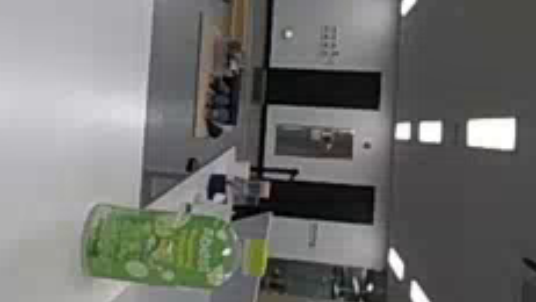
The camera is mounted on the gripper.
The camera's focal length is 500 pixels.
> How far should the jaws open to grab the bottle at (154, 247)?
A) 5.8 centimetres B) 3.7 centimetres
A
> Need the bottle at (154, 247)'s length.
A) 7.5 centimetres B) 15.1 centimetres C) 30.1 centimetres D) 60.3 centimetres
B
> Distance of the bottle at (154, 247) from the lens?
A) 77.8 centimetres B) 148.1 centimetres C) 40.9 centimetres D) 21.5 centimetres
C
